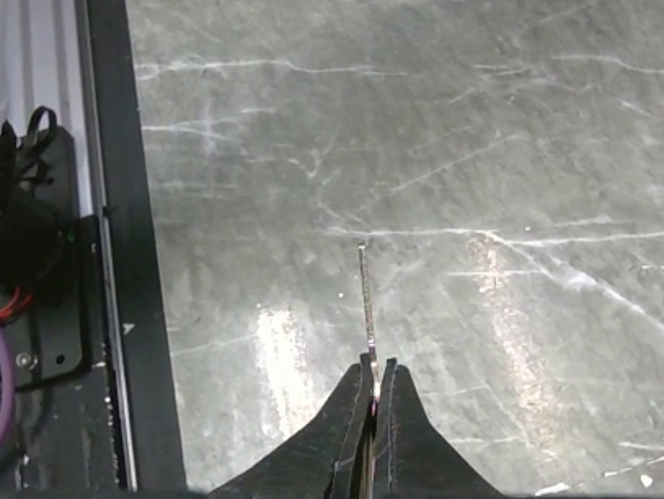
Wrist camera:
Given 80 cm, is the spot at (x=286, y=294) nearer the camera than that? Yes
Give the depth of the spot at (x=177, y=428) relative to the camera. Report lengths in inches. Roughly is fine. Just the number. 16
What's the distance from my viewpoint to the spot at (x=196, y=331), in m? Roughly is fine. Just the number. 0.43
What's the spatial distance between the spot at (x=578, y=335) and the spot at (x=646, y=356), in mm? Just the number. 40
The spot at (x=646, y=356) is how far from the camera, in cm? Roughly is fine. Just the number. 35
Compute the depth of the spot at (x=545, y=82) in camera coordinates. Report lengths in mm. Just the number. 441
